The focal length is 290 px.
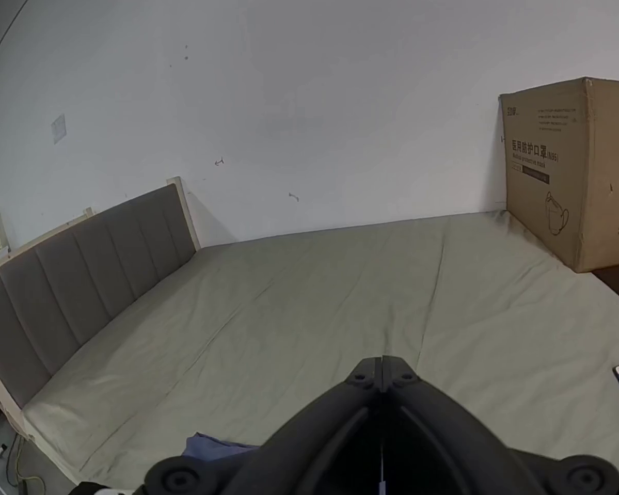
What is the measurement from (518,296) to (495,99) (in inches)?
32.73

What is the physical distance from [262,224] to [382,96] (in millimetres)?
778

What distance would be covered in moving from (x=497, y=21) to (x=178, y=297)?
158.1 centimetres

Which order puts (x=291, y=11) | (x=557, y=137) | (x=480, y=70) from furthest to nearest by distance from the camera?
1. (x=291, y=11)
2. (x=480, y=70)
3. (x=557, y=137)

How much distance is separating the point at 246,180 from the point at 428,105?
849 millimetres

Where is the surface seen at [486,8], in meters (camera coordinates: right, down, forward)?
(0.627, -0.957, 0.742)

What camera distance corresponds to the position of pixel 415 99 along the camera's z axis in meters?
0.99

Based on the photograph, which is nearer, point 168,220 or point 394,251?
point 394,251

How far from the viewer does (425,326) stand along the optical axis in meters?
0.55

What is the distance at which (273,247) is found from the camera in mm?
1227

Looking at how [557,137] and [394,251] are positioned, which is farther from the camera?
[394,251]

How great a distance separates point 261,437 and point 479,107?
4.076ft

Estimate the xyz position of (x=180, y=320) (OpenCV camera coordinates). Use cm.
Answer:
(-38.6, 21.0, 81.3)

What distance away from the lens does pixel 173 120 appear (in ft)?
4.26

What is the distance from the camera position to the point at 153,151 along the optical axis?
1392mm

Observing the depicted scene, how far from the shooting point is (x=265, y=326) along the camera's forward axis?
69.5cm

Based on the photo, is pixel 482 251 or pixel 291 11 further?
pixel 291 11

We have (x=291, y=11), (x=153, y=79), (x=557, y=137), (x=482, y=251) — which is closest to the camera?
(x=557, y=137)

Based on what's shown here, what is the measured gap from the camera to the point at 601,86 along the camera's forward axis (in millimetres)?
346

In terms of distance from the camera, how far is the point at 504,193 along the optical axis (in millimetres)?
1029

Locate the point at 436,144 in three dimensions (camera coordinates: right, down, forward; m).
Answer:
(0.491, -0.416, 1.038)

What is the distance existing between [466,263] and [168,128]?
1455 mm

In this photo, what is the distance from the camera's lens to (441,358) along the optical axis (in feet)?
1.50
